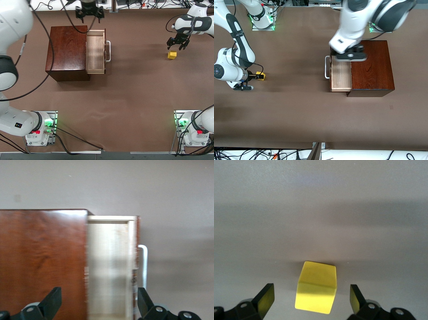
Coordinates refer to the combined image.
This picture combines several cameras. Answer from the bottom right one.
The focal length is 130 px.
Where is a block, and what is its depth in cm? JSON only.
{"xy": [317, 287], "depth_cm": 16.0}
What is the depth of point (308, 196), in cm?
16.7
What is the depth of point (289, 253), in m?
0.202
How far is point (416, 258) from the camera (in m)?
0.188
